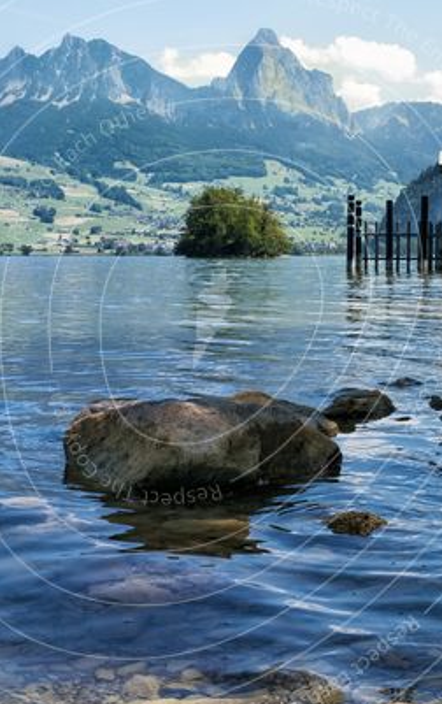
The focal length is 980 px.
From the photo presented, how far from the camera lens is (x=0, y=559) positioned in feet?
33.9

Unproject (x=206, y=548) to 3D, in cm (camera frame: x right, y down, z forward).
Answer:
(-17, 218, 1087)

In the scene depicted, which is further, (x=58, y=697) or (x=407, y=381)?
(x=407, y=381)

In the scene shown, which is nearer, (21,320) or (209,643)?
(209,643)

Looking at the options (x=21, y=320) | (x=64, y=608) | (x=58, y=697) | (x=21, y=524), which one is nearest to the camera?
(x=58, y=697)

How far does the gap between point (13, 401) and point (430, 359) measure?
13.9 meters

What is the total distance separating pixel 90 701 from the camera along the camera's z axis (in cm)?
693

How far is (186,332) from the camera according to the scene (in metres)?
40.4

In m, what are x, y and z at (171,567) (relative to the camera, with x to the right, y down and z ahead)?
(-0.52, 2.23, 10.13)

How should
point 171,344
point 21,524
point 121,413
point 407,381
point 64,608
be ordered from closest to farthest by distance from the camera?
point 64,608 → point 21,524 → point 121,413 → point 407,381 → point 171,344

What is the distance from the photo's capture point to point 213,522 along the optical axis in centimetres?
1192

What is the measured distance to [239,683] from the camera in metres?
7.29

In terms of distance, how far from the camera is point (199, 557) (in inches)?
415

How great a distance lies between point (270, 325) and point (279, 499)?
101 feet

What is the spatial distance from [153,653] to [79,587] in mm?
1784

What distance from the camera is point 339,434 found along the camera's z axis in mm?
17502

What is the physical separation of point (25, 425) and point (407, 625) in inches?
451

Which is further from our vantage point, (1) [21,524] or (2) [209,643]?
(1) [21,524]

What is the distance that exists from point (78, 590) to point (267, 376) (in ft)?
56.8

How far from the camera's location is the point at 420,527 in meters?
11.5

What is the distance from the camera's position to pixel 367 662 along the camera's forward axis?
7.63 m

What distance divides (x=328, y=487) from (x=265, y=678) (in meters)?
6.58

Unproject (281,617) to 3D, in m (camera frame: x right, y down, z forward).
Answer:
(0.54, 2.36, 8.73)
